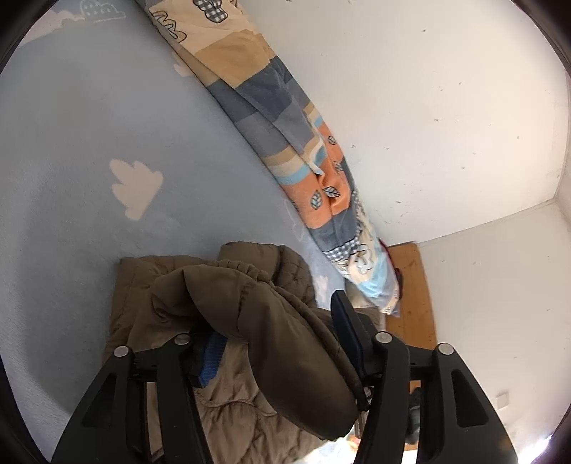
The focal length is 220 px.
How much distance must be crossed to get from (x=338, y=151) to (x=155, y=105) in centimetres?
73.7

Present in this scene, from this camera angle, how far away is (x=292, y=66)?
67.1 cm

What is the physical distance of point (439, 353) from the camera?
0.060 m

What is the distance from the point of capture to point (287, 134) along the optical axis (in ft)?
1.528

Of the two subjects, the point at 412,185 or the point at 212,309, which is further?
the point at 412,185

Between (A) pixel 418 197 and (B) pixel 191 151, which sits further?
(A) pixel 418 197

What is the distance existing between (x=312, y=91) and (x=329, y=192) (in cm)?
49.0

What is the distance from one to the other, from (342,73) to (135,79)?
0.762 meters

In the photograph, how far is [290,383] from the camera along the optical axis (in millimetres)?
72

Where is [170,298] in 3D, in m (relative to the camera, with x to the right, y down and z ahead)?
(-0.059, 0.031, 0.100)

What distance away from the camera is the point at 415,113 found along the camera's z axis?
729 millimetres

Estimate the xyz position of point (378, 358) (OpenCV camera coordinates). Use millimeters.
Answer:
(36, 46, 70)

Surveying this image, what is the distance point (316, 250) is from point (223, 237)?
414mm

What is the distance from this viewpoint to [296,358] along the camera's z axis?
7.7cm

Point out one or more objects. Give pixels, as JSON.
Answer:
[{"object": "blue cloud-print bed sheet", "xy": [89, 161]}]

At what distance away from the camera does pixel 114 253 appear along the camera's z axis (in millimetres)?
178

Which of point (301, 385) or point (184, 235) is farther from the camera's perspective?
point (184, 235)

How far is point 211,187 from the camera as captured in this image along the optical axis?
345 millimetres
